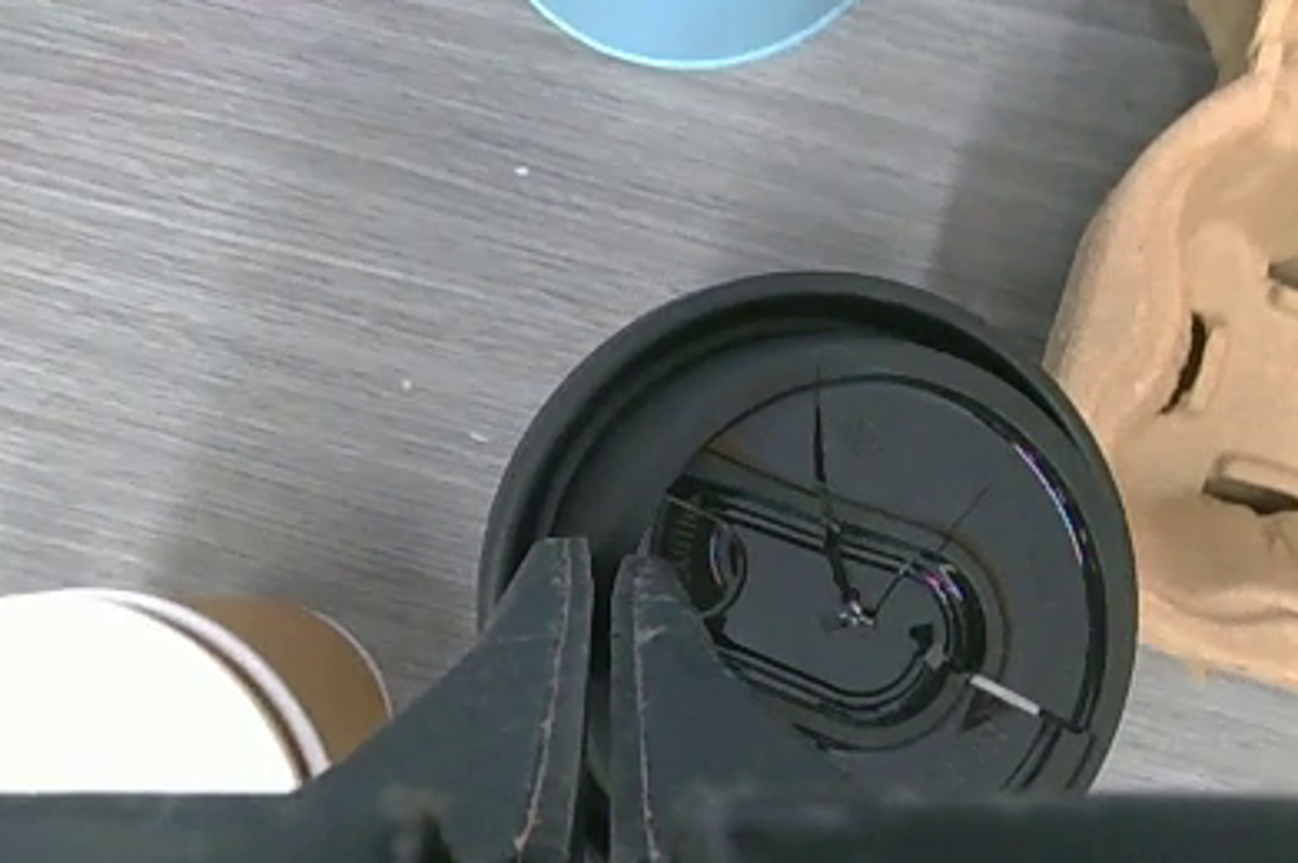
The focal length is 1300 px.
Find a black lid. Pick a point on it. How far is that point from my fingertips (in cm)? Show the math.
Where the fingertips would meet: at (601, 587), depth: about 14.9 cm
Black lid: at (881, 506), depth: about 15.6 cm
Ahead = object depth - fingertip depth = 15.6 - 14.9 = 0.7 cm
Right of the fingertips: about 3.3 cm
Down from the fingertips: about -0.9 cm
Straight-line distance = sqrt(ahead^2 + right^2 + down^2) = sqrt(0.7^2 + 3.3^2 + (-0.9)^2) = 3.5 cm
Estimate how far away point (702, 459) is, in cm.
15.5
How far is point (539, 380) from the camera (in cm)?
31.0
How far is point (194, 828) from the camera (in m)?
0.034
